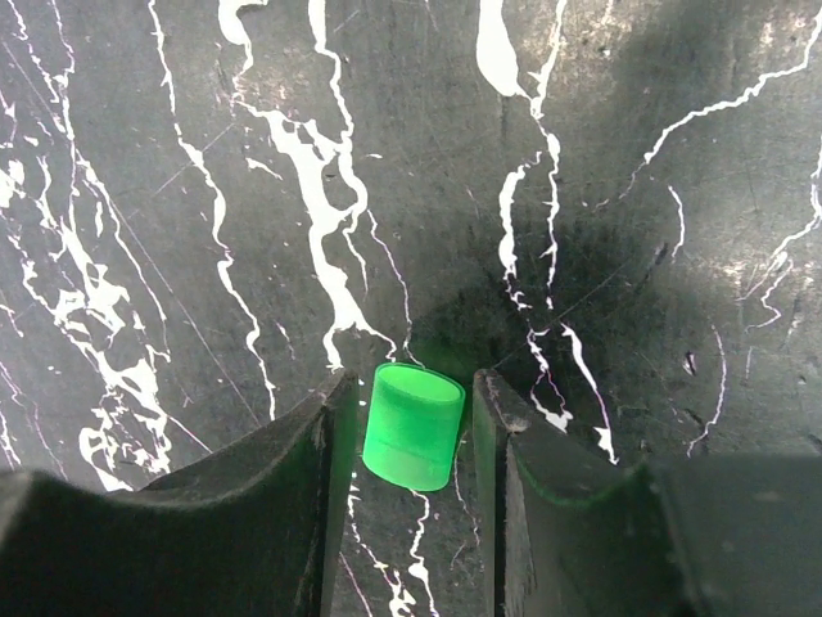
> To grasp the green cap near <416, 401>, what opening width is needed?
25 millimetres.
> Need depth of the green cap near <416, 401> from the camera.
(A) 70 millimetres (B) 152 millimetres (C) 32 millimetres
(B) 152 millimetres
